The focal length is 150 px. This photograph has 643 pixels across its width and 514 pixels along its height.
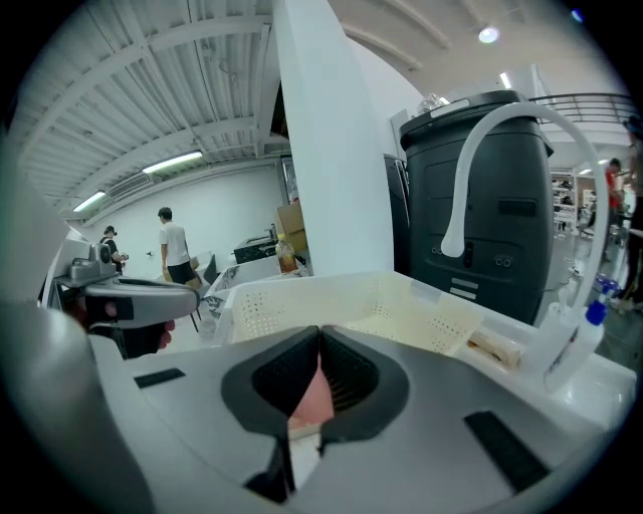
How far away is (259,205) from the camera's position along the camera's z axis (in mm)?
3487

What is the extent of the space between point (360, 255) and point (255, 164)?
3819 millimetres

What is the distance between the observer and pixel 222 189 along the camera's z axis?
3137mm

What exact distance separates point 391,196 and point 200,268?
390.9 centimetres

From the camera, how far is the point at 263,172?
338.0 cm

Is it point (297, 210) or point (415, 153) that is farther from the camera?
point (297, 210)

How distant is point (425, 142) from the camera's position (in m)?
0.41

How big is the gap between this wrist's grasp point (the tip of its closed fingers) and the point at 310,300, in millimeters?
220

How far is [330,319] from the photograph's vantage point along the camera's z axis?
13.70 inches

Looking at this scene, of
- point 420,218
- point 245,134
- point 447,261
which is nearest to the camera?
point 447,261

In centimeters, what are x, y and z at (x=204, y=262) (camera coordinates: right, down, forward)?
(-292.6, 21.1, 318.8)

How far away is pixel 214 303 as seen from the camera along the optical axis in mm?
529

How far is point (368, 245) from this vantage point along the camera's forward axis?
45.9 centimetres

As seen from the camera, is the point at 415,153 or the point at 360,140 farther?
the point at 415,153

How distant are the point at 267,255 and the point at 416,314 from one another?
140.0 centimetres

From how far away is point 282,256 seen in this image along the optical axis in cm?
67.0

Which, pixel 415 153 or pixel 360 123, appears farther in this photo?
pixel 415 153

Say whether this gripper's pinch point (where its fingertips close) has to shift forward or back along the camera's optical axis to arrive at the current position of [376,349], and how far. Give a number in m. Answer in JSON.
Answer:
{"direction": "back", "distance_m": 0.043}

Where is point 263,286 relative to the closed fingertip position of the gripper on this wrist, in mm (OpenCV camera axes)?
(-106, 10, 170)

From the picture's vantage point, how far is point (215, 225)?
323.4 centimetres

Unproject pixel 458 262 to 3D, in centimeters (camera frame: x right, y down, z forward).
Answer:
(46.6, 2.9, 41.9)

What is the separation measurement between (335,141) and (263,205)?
11.870ft

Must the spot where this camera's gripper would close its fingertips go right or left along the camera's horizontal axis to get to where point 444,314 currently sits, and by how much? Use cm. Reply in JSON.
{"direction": "right", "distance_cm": 23.2}

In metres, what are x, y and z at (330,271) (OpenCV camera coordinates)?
(0.024, 0.059, 0.507)

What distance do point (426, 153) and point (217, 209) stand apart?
4100mm

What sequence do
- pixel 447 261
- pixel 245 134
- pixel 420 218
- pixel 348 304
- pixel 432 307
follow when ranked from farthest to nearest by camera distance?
pixel 245 134
pixel 420 218
pixel 447 261
pixel 348 304
pixel 432 307

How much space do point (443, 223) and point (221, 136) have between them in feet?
11.52
